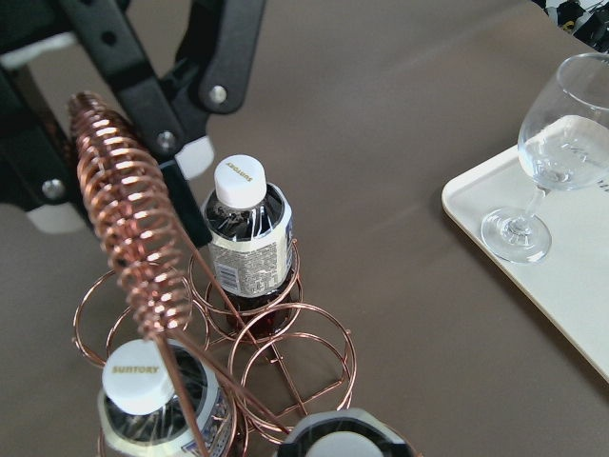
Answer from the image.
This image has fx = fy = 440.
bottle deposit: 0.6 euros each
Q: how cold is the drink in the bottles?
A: can't tell from the photo
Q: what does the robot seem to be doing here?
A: handling a wire bottle rack
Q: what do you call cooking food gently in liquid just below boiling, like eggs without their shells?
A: poaching
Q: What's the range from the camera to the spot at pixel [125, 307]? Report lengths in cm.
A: Roughly 45.4 cm
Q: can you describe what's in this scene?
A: a black gripper is up close to a copper-coloured wire rack with a coiled handle, which holds white-capped bottles. off to the right, a clear stemmed glass stands on a white tray. everything sits on a plain brownish-grey surface.
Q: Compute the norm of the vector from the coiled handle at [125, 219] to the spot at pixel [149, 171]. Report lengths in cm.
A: Roughly 1.5 cm
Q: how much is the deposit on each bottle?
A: the deposit is 0.6 euros per bottle.
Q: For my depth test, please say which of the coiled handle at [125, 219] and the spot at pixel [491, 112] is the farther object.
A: The spot at pixel [491, 112]
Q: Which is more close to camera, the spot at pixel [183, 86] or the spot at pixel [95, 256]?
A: The spot at pixel [183, 86]
